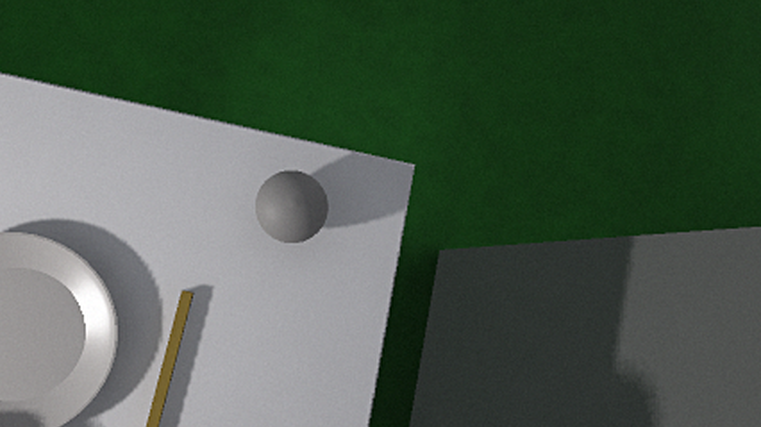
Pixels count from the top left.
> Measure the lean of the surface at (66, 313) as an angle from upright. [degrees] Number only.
90
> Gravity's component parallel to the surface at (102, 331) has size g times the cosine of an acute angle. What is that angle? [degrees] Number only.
65
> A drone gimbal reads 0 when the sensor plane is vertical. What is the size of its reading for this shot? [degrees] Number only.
75
